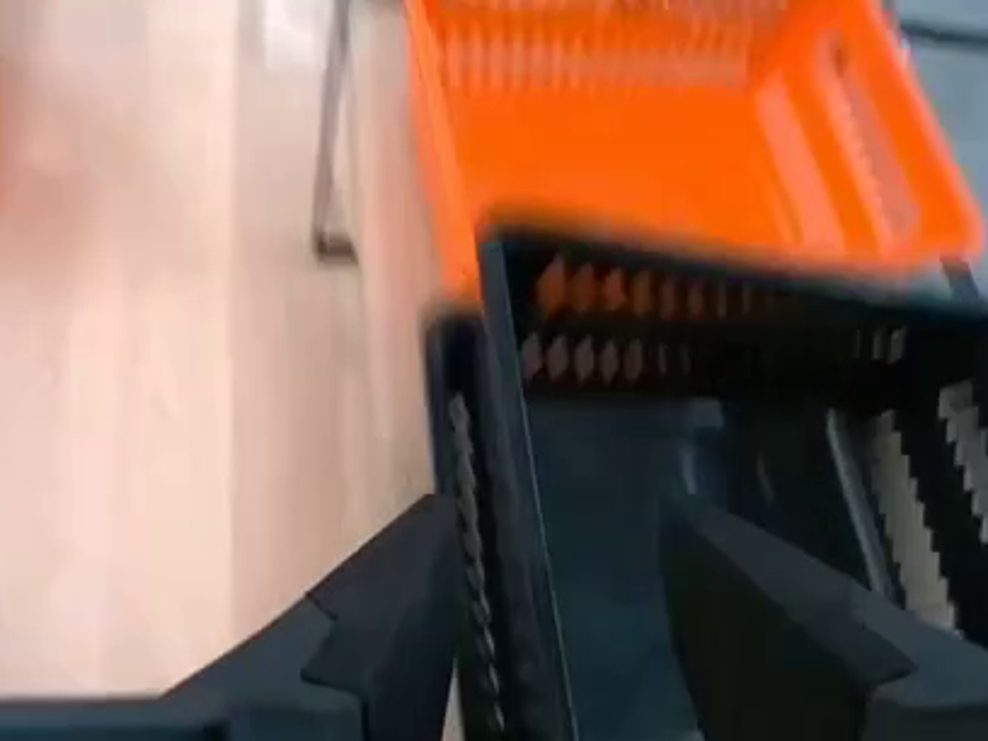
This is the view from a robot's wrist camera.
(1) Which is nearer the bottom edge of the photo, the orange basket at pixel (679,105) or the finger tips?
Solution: the finger tips
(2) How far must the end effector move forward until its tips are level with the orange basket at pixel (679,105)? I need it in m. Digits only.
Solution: 0.361
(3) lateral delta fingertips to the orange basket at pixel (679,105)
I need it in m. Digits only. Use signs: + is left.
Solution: -0.089
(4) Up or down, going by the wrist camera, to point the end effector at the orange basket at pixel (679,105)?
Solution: up
